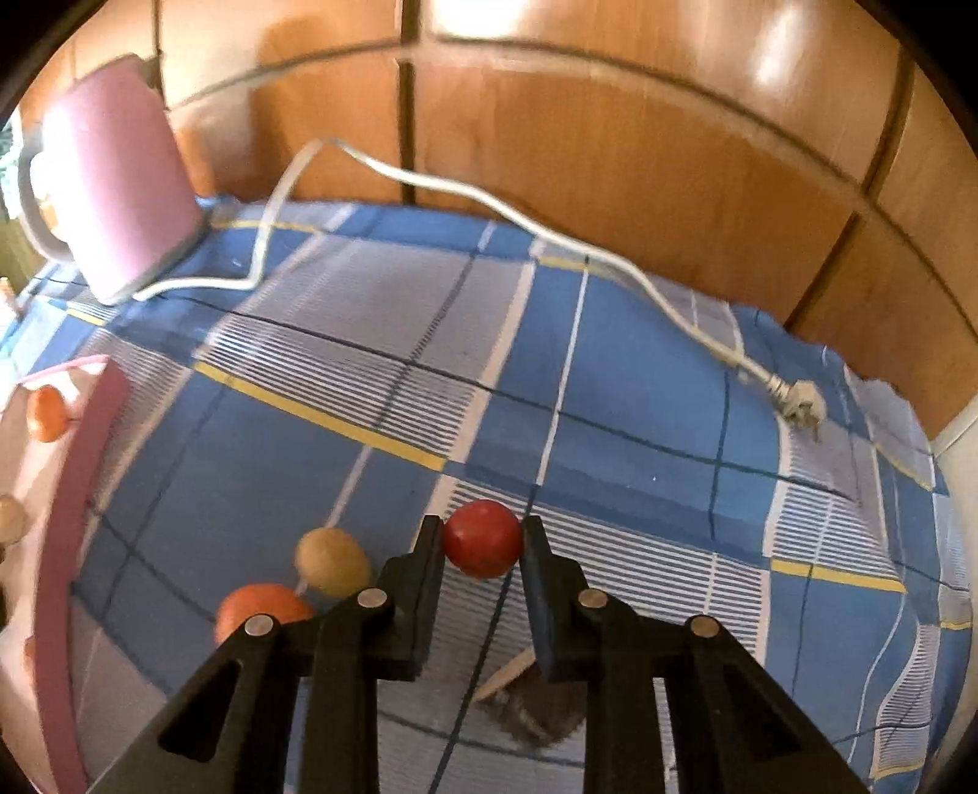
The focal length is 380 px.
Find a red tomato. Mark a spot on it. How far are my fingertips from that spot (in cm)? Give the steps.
Where the fingertips would meet: pixel (484, 529), depth ≈ 12.9 cm
Red tomato: pixel (483, 535), depth ≈ 10.2 cm
Forward = object depth - fingertip depth = 10.2 - 12.9 = -2.7 cm
Right of the fingertips ≈ 0.0 cm
Down from the fingertips ≈ -0.6 cm
Straight-line distance = √(forward² + right² + down²) = √((-2.7)² + 0.0² + (-0.6)²) = 2.8 cm
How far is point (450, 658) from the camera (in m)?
0.12
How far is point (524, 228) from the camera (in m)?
0.25
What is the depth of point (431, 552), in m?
0.09
